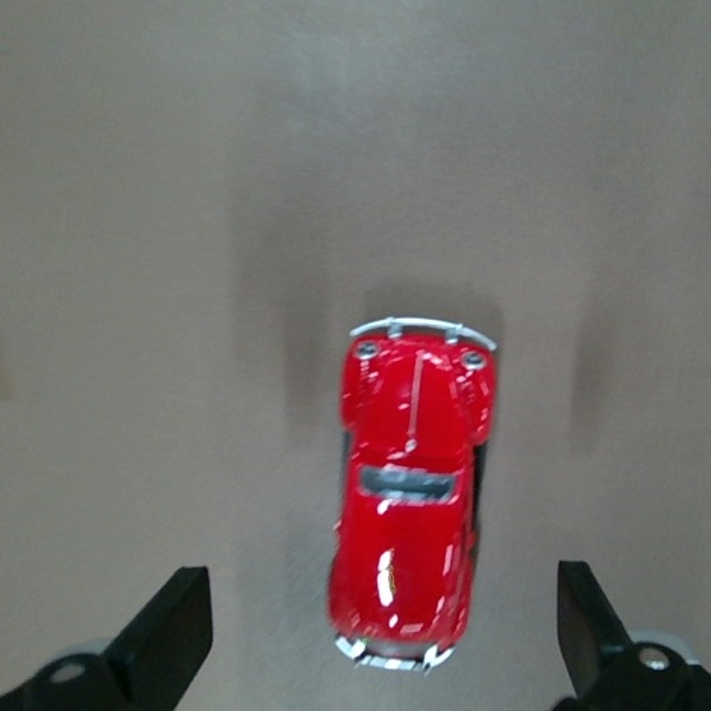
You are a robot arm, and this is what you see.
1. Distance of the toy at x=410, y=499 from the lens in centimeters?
16.0
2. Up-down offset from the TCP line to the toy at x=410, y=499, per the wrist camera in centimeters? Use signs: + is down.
-2.3
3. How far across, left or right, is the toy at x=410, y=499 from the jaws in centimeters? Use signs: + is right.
+0.6
